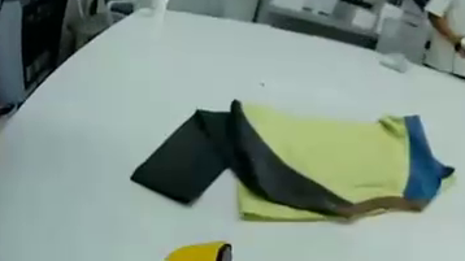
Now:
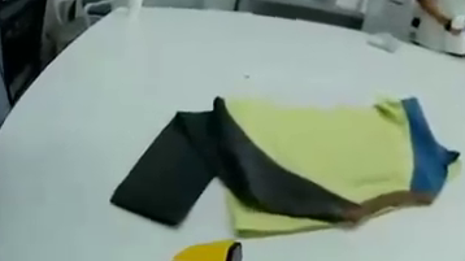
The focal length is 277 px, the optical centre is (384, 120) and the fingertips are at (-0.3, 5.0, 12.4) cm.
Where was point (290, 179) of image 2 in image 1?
[294, 177]
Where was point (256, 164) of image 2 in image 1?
[265, 161]
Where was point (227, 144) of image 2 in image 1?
[241, 142]
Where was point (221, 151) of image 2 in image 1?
[235, 147]
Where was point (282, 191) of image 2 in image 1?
[286, 186]
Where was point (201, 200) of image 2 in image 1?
[213, 186]
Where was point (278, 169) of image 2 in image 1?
[285, 167]
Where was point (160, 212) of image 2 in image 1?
[175, 191]
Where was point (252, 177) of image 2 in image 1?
[261, 172]
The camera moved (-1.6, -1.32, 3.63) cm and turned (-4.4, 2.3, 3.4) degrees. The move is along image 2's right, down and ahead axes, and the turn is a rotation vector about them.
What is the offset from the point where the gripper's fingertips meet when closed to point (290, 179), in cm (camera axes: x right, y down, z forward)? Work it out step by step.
Same point in image 1: (294, 177)
Lens distortion: small
With the camera's turn undone = (294, 177) rotated by (4.4, -2.3, -3.4) degrees = (286, 161)
Parallax in y = 161 - 179 = -18 px
Pixels from centre = 161 - 120 = 41 px
Depth = (focal length * move down - pixels from centre * move ahead) / parallax = (277 * (-1.32) - 41 * 3.63) / (-18) = (-365.64 - 148.83) / (-18) = -514.47 / (-18) = 28.6 cm
Right of the camera: about -10.4 cm
Down from the camera: about 6.5 cm
Offset = (right, down, depth) - fingertips = (-10.4, 6.5, 28.6) - (-0.3, 5.0, 12.4) = (-10.1, 1.5, 16.2) cm
Would closing now pinch that exact spot? no
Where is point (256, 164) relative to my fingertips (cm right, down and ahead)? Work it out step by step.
Same point in image 1: (265, 161)
Lens distortion: too large to triangulate
Depth: about 28.3 cm
Right of the camera: about -14.3 cm
Down from the camera: about 4.9 cm
Offset = (right, down, depth) - fingertips = (-14.3, 4.9, 28.3) - (-0.3, 5.0, 12.4) = (-14.0, -0.1, 15.9) cm
Would closing now pinch that exact spot? no
